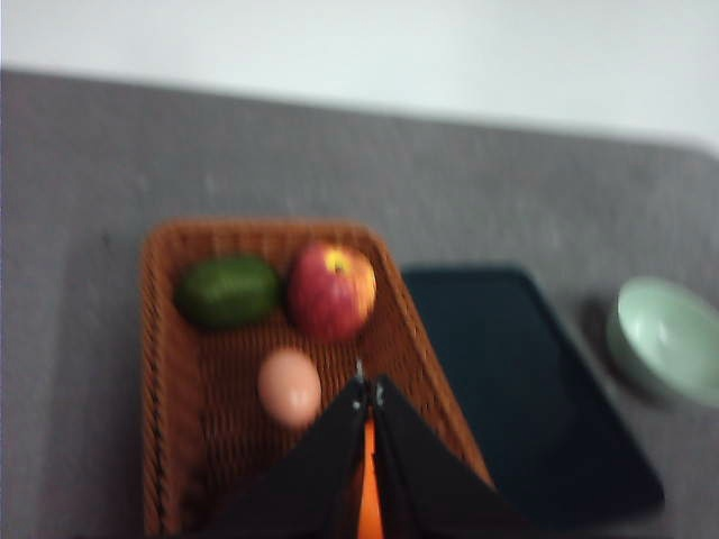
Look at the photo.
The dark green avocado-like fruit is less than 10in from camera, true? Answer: No.
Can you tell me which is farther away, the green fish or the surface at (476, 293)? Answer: No green fish in this image.
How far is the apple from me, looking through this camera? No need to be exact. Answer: 15in.
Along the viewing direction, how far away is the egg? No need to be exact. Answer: 14in.
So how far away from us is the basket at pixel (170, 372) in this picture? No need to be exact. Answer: 13in.
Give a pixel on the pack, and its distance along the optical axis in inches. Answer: Not in this picture.
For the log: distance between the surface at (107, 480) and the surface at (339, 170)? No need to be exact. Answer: 16in.
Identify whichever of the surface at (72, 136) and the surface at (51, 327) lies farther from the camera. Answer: The surface at (72, 136).
